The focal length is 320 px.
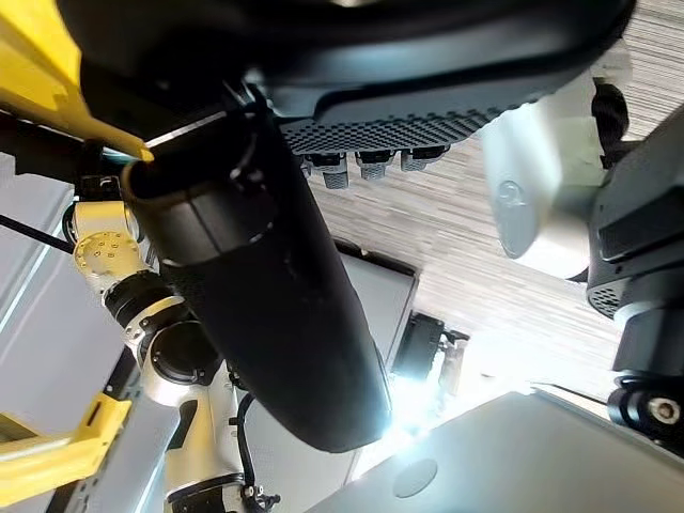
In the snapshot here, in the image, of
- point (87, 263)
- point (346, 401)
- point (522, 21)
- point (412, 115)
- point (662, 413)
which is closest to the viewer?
point (522, 21)

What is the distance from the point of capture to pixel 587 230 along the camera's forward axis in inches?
7.92

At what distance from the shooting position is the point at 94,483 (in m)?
0.382

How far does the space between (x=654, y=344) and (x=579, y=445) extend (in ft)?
0.236

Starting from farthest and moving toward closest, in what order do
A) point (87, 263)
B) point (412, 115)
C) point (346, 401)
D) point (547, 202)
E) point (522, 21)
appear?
1. point (87, 263)
2. point (547, 202)
3. point (346, 401)
4. point (412, 115)
5. point (522, 21)

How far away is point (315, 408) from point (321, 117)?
70 millimetres

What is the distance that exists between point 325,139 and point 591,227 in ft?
0.597

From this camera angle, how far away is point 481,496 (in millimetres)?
91

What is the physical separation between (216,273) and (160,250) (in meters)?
0.012

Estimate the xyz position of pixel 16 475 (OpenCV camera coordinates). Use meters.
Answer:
(-0.297, 0.190, 0.282)

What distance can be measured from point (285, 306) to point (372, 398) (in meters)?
0.043

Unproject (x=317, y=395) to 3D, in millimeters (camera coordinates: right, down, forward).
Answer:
(-7, 34, 83)

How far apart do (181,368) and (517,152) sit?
36.4 centimetres

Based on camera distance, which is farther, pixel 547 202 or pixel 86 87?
pixel 547 202

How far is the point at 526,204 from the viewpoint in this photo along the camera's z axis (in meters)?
0.229

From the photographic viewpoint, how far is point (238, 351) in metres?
0.075

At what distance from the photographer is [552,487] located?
8.6 centimetres

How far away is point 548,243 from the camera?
0.722ft

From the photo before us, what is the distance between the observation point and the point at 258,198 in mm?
58

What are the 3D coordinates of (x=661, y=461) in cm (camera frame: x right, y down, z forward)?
(8.2, 5.1, 8.3)

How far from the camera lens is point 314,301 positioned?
7.1cm

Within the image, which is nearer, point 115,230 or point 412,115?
point 412,115

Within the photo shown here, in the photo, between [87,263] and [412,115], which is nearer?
[412,115]
